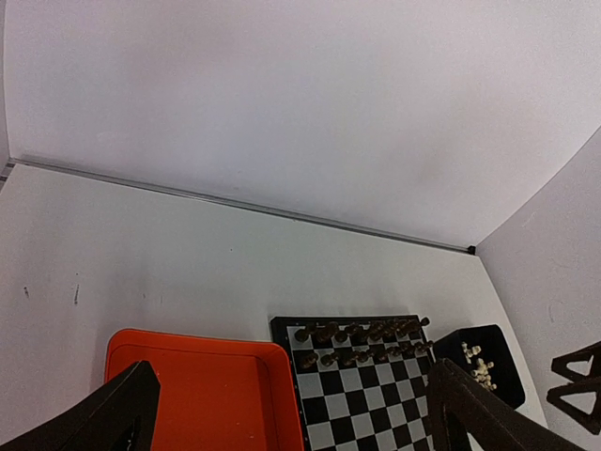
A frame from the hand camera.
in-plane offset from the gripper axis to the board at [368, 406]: 101 mm to the right; 288 mm down
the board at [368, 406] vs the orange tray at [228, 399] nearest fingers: orange tray
